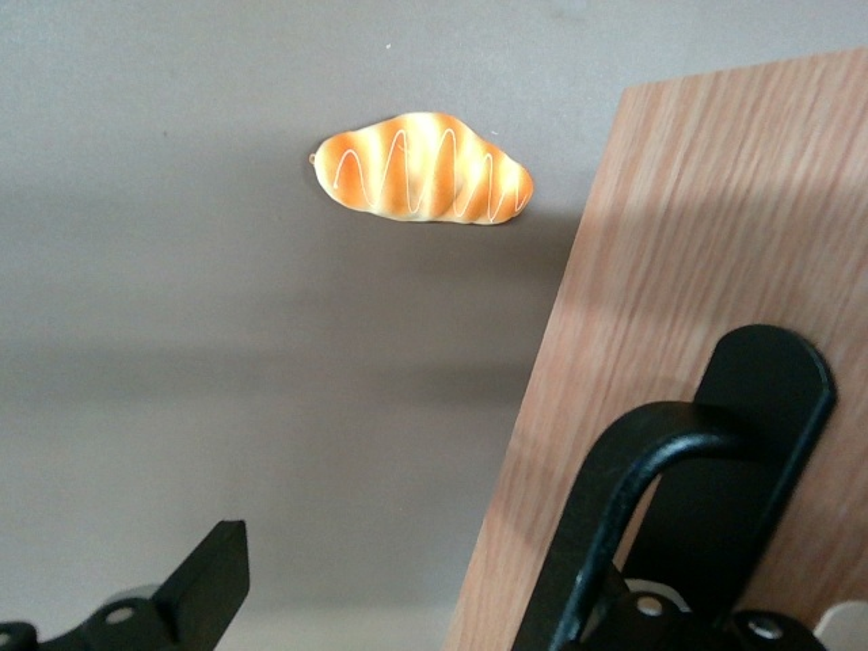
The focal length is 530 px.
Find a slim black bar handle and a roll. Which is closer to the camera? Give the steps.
Slim black bar handle: pixel (638, 461), depth ≈ 11.1 cm
Roll: pixel (423, 168), depth ≈ 29.7 cm
Comparison: 11.1 < 29.7
Answer: slim black bar handle
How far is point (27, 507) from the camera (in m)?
0.343
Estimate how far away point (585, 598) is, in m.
0.113
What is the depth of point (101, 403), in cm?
33.2
